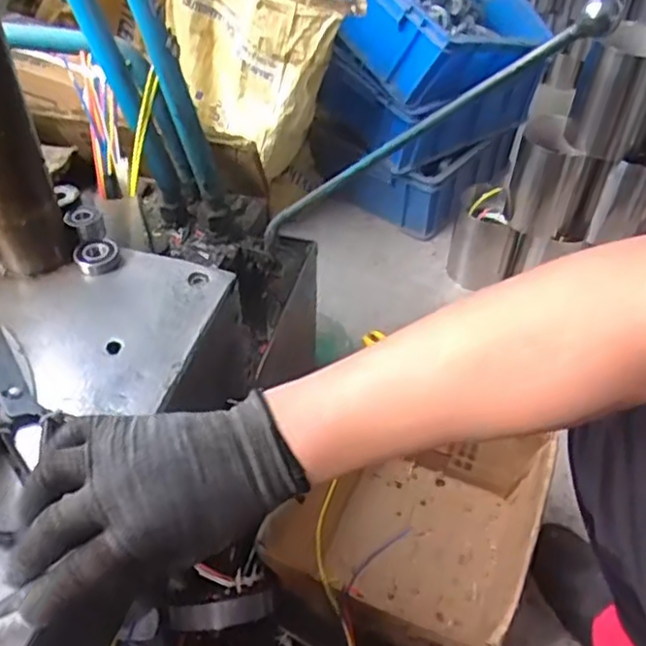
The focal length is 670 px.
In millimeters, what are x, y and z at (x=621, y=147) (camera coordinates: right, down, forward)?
(506, -297, 1122)

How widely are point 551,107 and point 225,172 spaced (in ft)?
4.526

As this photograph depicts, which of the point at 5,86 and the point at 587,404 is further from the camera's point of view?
the point at 5,86

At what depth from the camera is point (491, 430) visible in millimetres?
389

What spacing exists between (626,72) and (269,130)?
559 mm

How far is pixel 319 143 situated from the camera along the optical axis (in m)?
1.407

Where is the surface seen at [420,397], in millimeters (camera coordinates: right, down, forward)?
(57, 43, 386)

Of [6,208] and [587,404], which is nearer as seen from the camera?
[587,404]

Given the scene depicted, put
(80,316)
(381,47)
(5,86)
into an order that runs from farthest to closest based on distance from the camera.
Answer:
(381,47)
(80,316)
(5,86)

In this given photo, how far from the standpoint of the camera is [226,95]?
3.913ft

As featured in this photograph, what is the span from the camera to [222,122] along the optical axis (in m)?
1.232

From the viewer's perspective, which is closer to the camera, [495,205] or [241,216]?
[241,216]

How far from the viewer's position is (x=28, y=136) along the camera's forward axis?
547 mm

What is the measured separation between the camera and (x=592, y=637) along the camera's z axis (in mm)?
772

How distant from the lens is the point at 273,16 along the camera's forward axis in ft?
3.195

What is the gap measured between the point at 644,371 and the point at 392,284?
877 mm

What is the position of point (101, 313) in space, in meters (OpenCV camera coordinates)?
(-0.194, -0.008, 0.584)

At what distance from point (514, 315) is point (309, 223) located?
100.0cm

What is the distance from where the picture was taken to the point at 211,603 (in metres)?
0.700

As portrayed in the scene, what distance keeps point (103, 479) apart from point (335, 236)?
3.309 ft

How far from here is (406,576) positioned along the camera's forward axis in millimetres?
857

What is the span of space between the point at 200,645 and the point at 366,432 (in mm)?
441

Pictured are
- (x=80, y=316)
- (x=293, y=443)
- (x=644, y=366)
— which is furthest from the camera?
(x=80, y=316)
